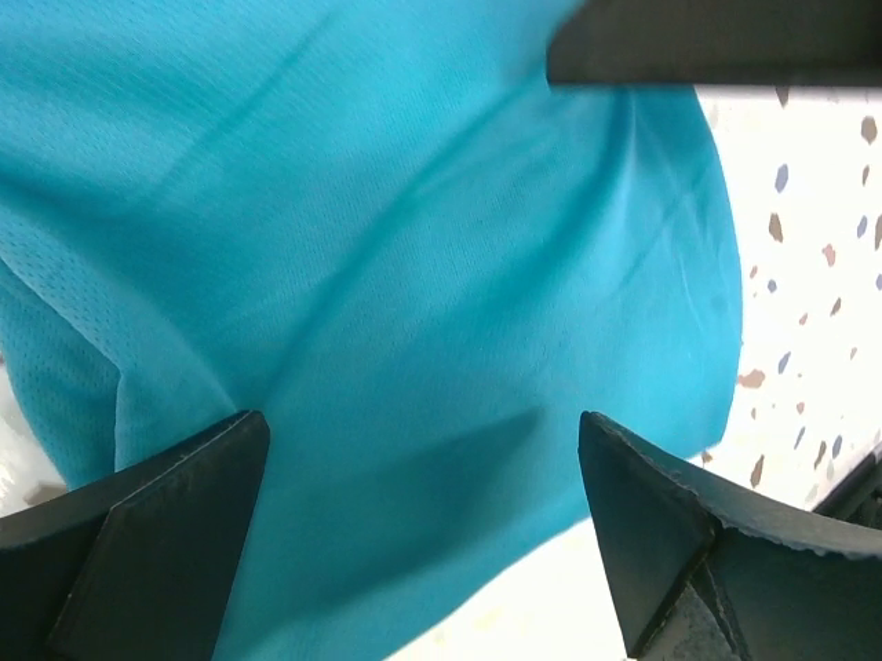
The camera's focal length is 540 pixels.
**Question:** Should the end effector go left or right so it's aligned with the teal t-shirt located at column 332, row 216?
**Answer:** Left

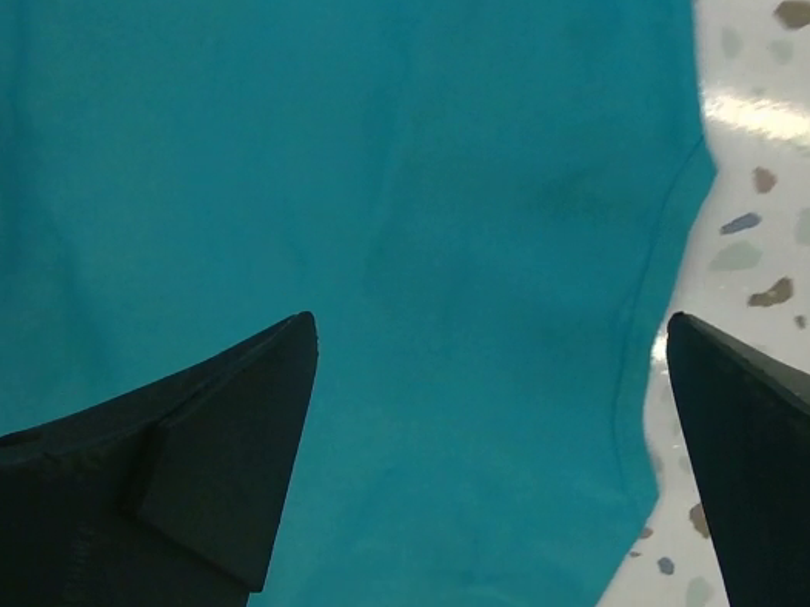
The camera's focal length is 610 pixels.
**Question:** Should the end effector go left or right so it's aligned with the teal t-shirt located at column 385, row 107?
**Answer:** Left

